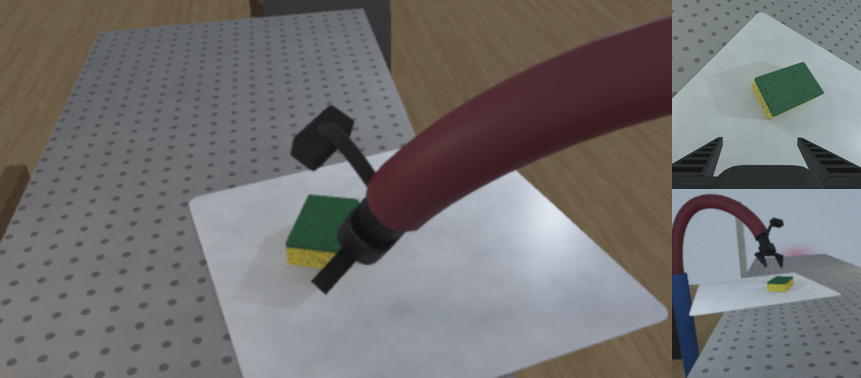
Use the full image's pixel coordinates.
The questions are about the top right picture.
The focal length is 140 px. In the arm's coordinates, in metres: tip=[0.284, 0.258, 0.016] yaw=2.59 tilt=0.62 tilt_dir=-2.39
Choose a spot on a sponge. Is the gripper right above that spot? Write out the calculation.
Sponge: at (785, 89)
Spot straight below the gripper: (750, 143)
Error right in the image ~ 0.049 m
Error up in the image ~ 0.076 m
Image right, in the arm's axes = (cos(yaw), sin(yaw)) = (cos(2.59), sin(2.59)) = (-0.852, 0.524)
Image up, in the arm's axes = (-sin(yaw), cos(yaw)) = (-0.524, -0.852)
Move = error right * image right + error up * image up = 0.049 * (-0.852, 0.524) + 0.076 * (-0.524, -0.852) = (-0.082, -0.039) m
Target = tip + move = (0.284, 0.258) + (-0.082, -0.039) = (0.202, 0.219) m
Distance to move = sqrt((-0.082)**2 + (-0.039)**2) = 0.091 m
Lined up (within 0.02 m)? 0.091 >= 0.02, so no
